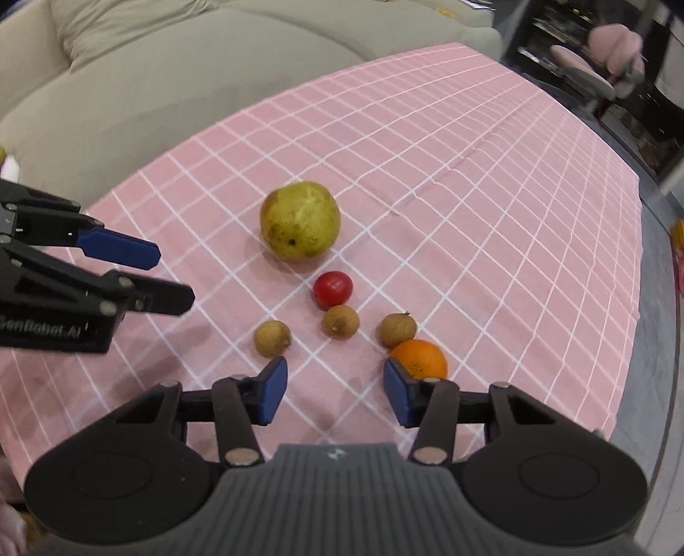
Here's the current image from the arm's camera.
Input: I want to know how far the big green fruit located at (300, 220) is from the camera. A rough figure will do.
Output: 0.22 meters.
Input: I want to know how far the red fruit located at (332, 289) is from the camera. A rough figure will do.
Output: 0.24 meters.
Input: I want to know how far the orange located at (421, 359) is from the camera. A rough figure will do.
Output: 0.20 meters.
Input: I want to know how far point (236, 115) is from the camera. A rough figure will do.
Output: 0.35 meters.
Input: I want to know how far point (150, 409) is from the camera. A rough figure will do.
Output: 0.08 meters.
